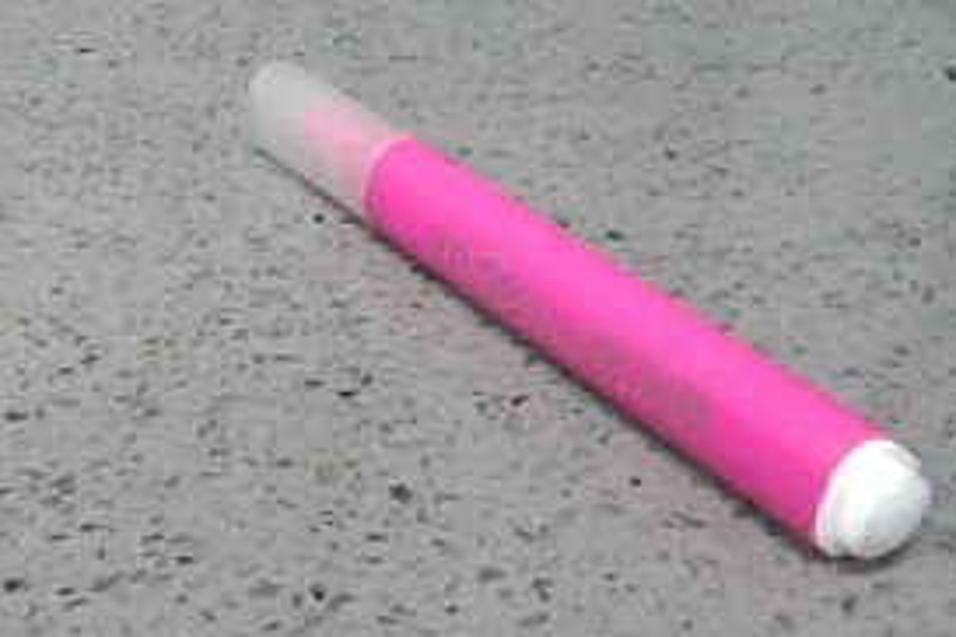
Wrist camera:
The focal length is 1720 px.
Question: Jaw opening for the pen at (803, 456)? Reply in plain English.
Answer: About 14 mm.

